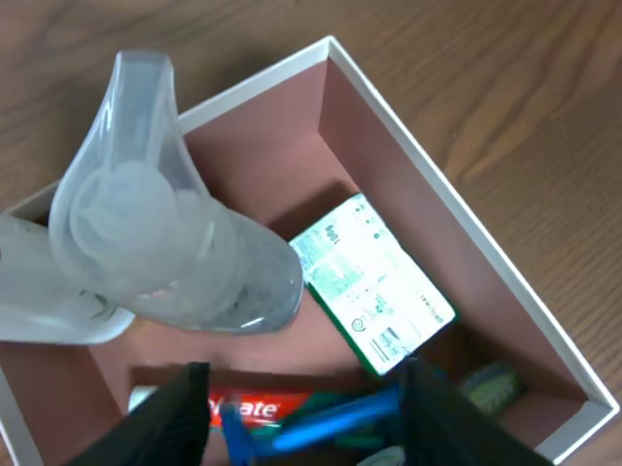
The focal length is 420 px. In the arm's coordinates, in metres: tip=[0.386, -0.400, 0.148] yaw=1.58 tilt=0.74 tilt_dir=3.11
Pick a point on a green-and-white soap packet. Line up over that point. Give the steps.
Green-and-white soap packet: at (377, 291)
Where the gripper would land: (282, 367)
Error right in the picture ≈ 0.047 m
Error up in the picture ≈ 0.039 m
Picture right, in the arm's axes = (cos(yaw), sin(yaw)) = (cos(1.58), sin(1.58)) = (-0.009, 1.000)
Picture up, in the arm's axes = (-sin(yaw), cos(yaw)) = (-1.000, -0.009)
Move = error right × picture right + error up × picture up = 0.047 × (-0.009, 1.000) + 0.039 × (-1.000, -0.009) = (-0.039, 0.047) m
New position = tip + move = (0.386, -0.400) + (-0.039, 0.047) = (0.347, -0.353) m
Distance to move = √((-0.039)² + 0.047²) = 0.061 m
Lined up already (within 0.02 m)? 0.061 ≥ 0.02, so no
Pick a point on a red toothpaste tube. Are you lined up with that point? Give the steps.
Red toothpaste tube: at (254, 410)
Where the gripper would land: (282, 367)
Error right in the picture ≈ -0.014 m
Error up in the picture ≈ -0.021 m
Picture right, in the arm's axes = (cos(yaw), sin(yaw)) = (cos(1.58), sin(1.58)) = (-0.009, 1.000)
Picture up, in the arm's axes = (-sin(yaw), cos(yaw)) = (-1.000, -0.009)
Move = error right × picture right + error up × picture up = -0.014 × (-0.009, 1.000) + (-0.021) × (-1.000, -0.009) = (0.021, -0.014) m
New position = tip + move = (0.386, -0.400) + (0.021, -0.014) = (0.407, -0.414) m
Distance to move = √(0.021² + (-0.014)²) = 0.025 m
Lined up (within 0.02 m)? 0.025 ≥ 0.02, so no
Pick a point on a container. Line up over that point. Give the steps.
Container: at (468, 221)
Where the gripper would land: (282, 367)
Error right in the picture ≈ 0.072 m
Error up in the picture ≈ 0.058 m
Picture right, in the arm's axes = (cos(yaw), sin(yaw)) = (cos(1.58), sin(1.58)) = (-0.009, 1.000)
Picture up, in the arm's axes = (-sin(yaw), cos(yaw)) = (-1.000, -0.009)
Move = error right × picture right + error up × picture up = 0.072 × (-0.009, 1.000) + 0.058 × (-1.000, -0.009) = (-0.059, 0.071) m
New position = tip + move = (0.386, -0.400) + (-0.059, 0.071) = (0.327, -0.329) m
Distance to move = √((-0.059)² + 0.071²) = 0.092 m
Lined up already (within 0.02 m)? 0.092 ≥ 0.02, so no
